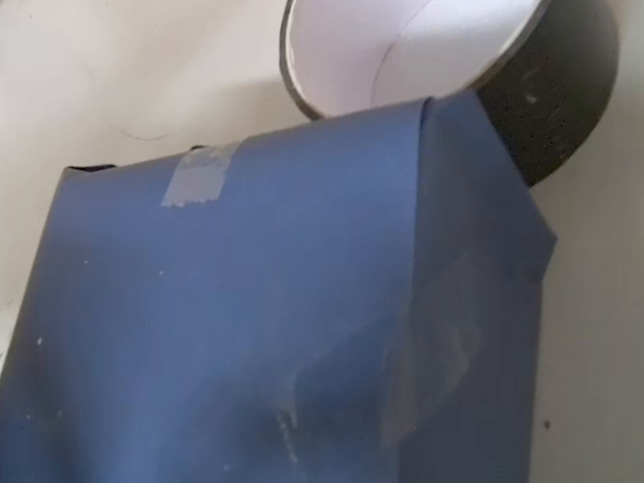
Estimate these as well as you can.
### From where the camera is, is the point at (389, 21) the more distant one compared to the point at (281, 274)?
Yes

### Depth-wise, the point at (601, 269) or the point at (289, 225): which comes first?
The point at (289, 225)

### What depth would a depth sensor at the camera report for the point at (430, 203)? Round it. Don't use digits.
Four inches

